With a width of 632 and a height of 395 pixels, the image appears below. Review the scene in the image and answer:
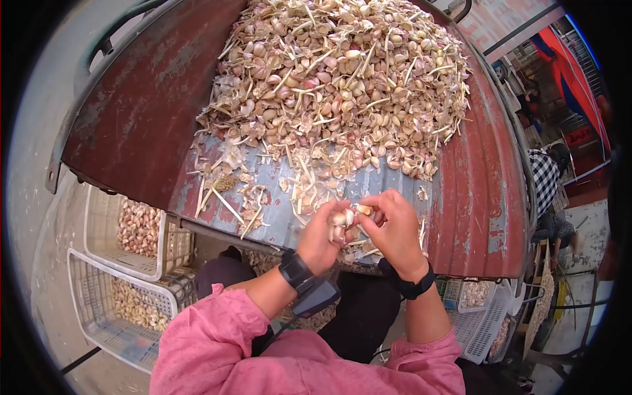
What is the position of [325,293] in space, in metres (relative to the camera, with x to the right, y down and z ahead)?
(0.013, 0.127, 0.246)

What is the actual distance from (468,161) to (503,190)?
0.14 meters

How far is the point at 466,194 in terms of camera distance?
14.33 inches

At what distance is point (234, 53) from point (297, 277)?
424 millimetres

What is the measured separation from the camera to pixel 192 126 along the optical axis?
1.068ft

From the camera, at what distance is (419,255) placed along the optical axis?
9.84 inches

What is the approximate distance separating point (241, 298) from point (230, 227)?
134 millimetres

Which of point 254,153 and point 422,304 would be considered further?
point 254,153

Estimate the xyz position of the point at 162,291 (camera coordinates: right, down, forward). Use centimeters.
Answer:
(-40.2, 24.7, 37.1)

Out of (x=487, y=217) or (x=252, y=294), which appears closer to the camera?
(x=252, y=294)

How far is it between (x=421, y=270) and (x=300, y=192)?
0.25 metres

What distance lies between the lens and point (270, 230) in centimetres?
35.0

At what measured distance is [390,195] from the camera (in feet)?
0.93

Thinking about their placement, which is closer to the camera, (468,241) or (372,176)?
(468,241)

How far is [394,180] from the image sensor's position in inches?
18.30

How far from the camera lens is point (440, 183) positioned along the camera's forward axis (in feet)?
1.50

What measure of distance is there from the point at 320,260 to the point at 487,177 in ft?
1.23

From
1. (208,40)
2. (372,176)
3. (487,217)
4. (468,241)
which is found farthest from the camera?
(372,176)

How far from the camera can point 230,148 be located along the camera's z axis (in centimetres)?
35.4

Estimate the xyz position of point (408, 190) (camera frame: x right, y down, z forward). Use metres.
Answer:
(0.229, -0.016, 0.467)

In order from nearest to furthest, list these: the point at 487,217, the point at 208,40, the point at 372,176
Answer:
the point at 208,40 → the point at 487,217 → the point at 372,176

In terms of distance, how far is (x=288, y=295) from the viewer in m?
0.26

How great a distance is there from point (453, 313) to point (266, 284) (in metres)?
1.24
